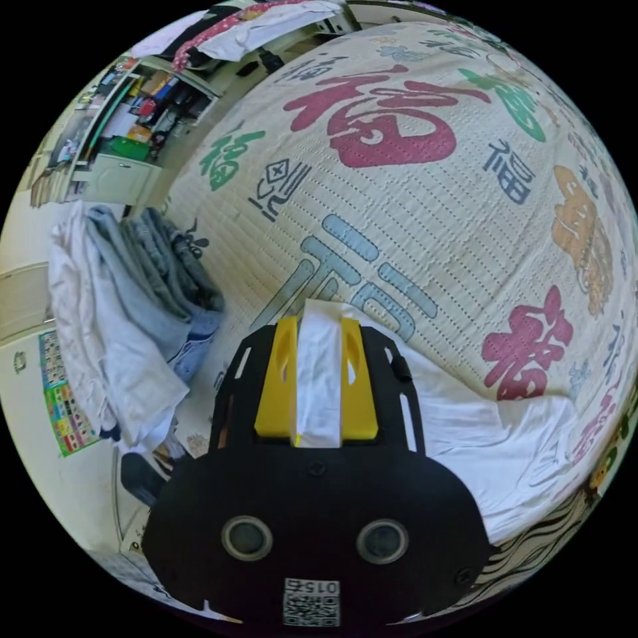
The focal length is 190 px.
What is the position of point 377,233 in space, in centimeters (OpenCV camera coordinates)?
(4.1, -6.5, 12.2)

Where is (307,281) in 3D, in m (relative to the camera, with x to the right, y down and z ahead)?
(-0.011, -0.034, 0.147)

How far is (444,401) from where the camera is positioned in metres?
0.126

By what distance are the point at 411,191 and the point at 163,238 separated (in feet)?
0.872

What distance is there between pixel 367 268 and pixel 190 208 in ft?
0.785

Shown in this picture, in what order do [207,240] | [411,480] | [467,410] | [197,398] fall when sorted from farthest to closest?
[197,398], [207,240], [467,410], [411,480]

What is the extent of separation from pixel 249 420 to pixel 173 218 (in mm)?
301

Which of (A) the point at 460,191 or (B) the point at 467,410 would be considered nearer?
(A) the point at 460,191

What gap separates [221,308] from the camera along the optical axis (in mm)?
177

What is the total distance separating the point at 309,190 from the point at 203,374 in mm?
248

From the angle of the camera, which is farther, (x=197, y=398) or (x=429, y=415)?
(x=197, y=398)

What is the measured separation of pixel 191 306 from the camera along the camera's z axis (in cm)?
14.1

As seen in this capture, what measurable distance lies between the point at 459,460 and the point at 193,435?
44.0 cm

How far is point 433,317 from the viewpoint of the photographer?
0.394ft

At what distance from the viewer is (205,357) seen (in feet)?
0.681

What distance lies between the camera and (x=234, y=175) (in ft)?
0.494

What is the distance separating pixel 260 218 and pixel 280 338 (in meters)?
0.120

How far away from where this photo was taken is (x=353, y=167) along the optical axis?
0.115 metres

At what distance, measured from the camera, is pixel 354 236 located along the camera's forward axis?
0.419ft

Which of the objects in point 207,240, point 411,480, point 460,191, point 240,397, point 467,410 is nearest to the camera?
point 411,480

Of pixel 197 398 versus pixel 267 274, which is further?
pixel 197 398

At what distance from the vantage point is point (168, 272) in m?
0.148

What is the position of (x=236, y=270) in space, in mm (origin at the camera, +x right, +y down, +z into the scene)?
(-83, -53, 167)
